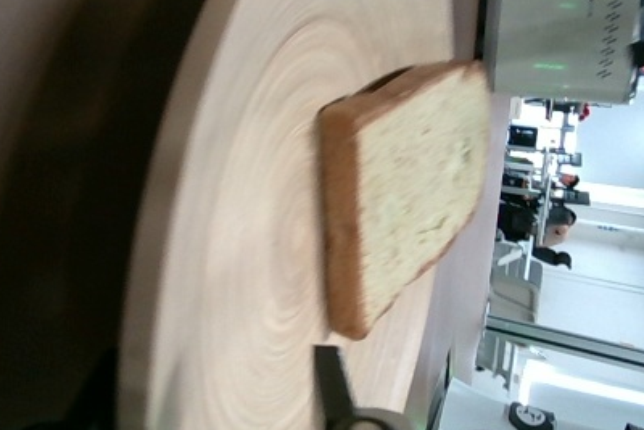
**The bread near column 404, row 144: lateral and vertical shift needed to align the TCP (mm)?**
Right 75 millimetres; up 51 millimetres

**Camera-to-bread near column 404, row 144 range (mm)?**
290 millimetres

